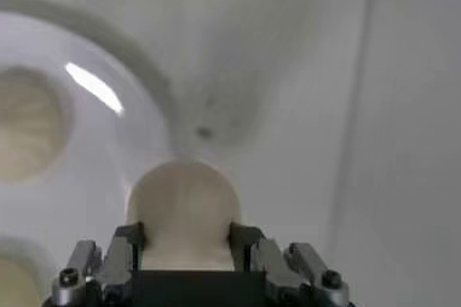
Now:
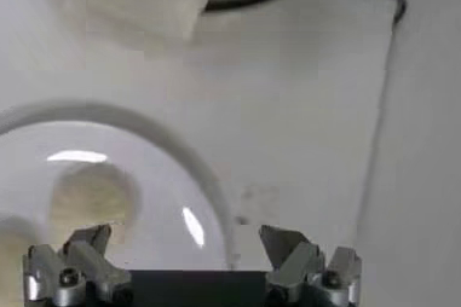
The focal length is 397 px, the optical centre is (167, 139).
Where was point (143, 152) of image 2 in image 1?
[68, 49]
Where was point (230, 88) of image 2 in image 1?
out of view
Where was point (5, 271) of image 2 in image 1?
out of view
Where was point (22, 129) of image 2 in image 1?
out of view
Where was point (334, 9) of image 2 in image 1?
out of view
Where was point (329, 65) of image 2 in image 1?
out of view
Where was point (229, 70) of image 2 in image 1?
out of view
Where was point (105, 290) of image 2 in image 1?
on the gripper
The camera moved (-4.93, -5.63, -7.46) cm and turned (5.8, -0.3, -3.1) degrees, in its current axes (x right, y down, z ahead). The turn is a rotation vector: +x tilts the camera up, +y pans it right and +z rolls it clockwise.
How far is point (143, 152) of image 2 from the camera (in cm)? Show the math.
In image 1: (68, 49)
Lens distortion: small
Corrected for the turn = (68, 49) rotated by (-5.8, 0.3, 3.1) degrees = (76, 85)
Shift in x = 76 − 143 = -67 px
Pixels from centre = 76 − 167 = -91 px
Depth = (focal length × move right − pixels from centre × move ahead) ÷ shift = (397 × (-4.93) − (-91) × (-7.46)) ÷ (-67) = (-1957.21 − 678.86) ÷ (-67) = -2636.07 ÷ (-67) = 39.3 cm
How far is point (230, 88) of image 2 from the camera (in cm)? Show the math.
In image 1: out of view, so can't triangulate
Depth by eye ≈ 44.6 cm
